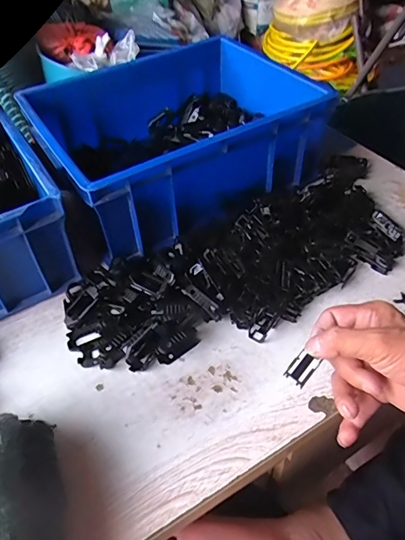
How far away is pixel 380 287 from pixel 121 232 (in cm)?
29.7

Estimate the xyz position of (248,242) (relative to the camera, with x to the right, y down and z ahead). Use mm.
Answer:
(52, -31, 490)

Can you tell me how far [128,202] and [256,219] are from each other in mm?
148

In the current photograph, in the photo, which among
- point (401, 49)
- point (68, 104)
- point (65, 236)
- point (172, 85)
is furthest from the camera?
point (401, 49)

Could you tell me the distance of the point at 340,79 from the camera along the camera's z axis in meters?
2.080

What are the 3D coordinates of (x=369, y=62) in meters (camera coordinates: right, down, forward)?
(0.795, -0.989, 2.063)

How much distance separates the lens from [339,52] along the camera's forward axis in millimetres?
1978

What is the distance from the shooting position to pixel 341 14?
1887 millimetres

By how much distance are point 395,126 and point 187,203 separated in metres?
0.765

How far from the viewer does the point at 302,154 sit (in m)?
0.574

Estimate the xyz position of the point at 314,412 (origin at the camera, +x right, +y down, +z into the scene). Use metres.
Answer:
(0.100, 0.127, 0.388)

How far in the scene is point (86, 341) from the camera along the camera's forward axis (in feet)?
1.446

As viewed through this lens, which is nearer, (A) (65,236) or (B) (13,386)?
(B) (13,386)

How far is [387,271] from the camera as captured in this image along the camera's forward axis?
0.495 metres

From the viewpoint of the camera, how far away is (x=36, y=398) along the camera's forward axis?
0.408 metres

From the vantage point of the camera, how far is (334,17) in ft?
6.299

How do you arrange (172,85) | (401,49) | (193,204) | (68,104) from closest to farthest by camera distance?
(193,204)
(68,104)
(172,85)
(401,49)

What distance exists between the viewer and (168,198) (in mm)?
494

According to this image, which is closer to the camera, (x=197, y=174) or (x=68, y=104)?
(x=197, y=174)

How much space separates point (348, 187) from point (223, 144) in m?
0.202

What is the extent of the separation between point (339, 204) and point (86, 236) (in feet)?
1.062

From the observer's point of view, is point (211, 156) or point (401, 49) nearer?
point (211, 156)

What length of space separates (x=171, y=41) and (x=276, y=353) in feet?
6.013
